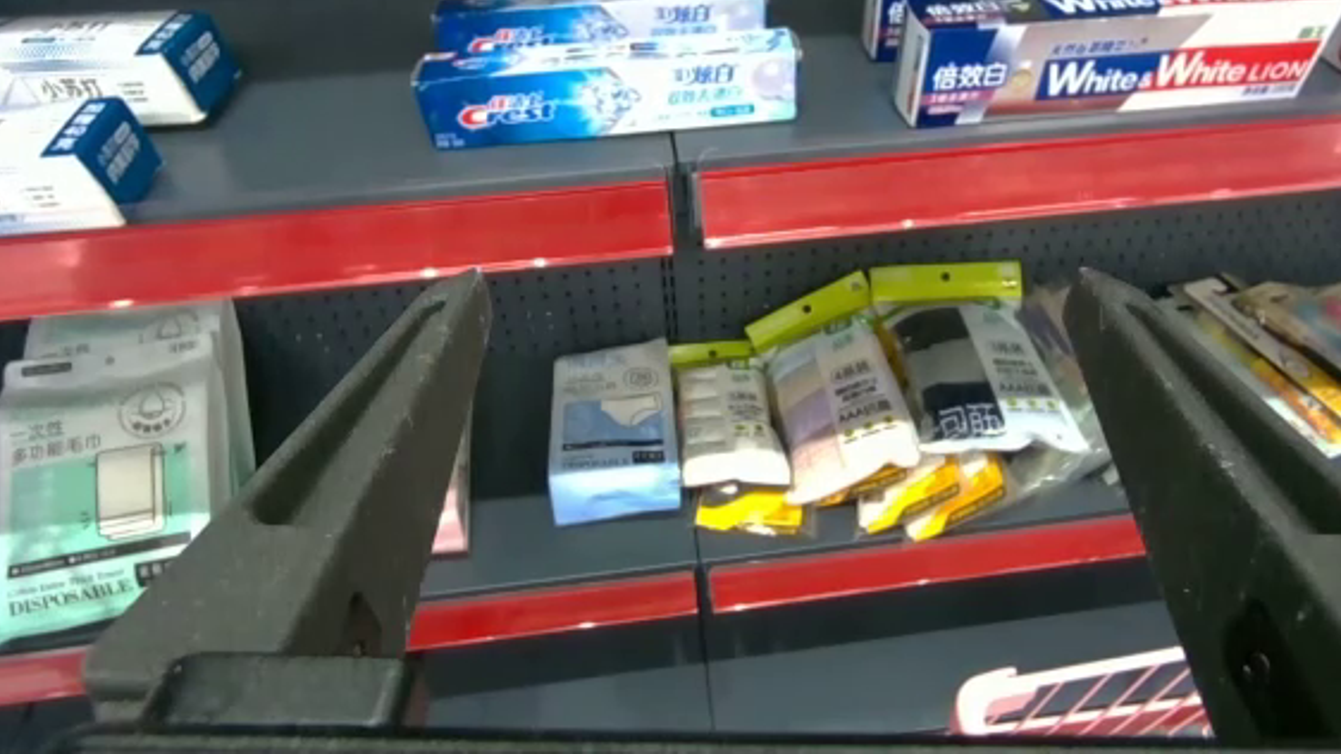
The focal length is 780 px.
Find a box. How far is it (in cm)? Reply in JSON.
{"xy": [697, 82], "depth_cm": 41.6}
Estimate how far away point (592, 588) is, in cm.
70.5
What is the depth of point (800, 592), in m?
0.716
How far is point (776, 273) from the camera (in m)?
0.851
